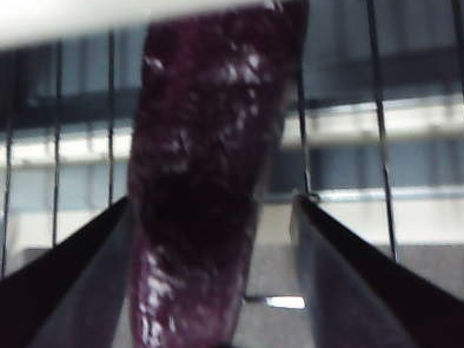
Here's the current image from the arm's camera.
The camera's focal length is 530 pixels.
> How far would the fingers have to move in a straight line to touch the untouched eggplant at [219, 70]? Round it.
About 4 centimetres from the untouched eggplant at [219, 70].
